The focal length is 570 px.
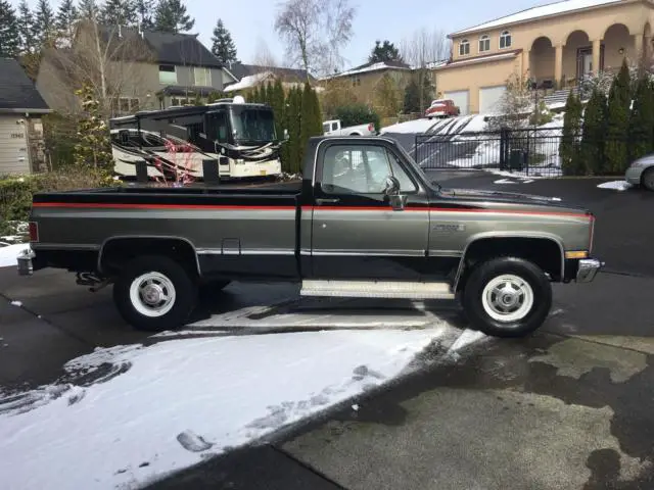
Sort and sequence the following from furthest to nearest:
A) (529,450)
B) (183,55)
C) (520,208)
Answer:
1. (183,55)
2. (520,208)
3. (529,450)

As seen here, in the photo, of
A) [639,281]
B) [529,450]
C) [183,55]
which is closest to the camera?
[529,450]

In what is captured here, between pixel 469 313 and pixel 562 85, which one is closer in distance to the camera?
pixel 469 313

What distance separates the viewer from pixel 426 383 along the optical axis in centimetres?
457

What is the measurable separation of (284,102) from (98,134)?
11.0 metres

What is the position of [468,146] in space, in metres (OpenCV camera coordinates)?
(6.61, -4.60, 26.55)

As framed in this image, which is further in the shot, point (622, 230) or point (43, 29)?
point (43, 29)

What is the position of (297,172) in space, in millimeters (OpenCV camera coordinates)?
(-1353, -3393, 26406)

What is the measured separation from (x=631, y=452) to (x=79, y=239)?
17.0 ft

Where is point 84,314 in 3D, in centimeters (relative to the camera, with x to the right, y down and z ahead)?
(-285, 82, 668)

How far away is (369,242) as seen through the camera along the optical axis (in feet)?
18.2

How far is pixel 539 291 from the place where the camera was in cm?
547

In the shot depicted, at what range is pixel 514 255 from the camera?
223 inches

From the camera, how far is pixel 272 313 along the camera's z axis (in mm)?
6523

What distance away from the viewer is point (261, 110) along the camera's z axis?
73.8 ft

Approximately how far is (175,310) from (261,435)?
2510mm

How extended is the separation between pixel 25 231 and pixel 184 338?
869cm

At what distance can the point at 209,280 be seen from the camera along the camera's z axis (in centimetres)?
594

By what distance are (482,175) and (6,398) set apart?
18.1m

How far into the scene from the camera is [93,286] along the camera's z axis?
665cm

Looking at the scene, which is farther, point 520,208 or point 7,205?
point 7,205

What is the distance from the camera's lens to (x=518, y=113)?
26.3 metres

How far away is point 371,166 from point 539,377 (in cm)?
247
